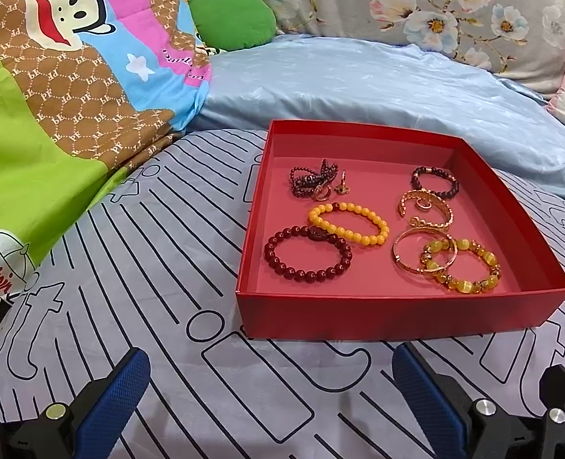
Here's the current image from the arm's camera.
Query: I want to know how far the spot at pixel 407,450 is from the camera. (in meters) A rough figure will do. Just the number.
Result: 0.12
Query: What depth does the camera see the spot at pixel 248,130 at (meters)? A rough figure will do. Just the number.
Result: 0.42
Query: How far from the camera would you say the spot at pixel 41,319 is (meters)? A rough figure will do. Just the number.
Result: 0.18
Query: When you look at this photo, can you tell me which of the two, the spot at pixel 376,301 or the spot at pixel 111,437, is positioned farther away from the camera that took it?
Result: spot at pixel 376,301
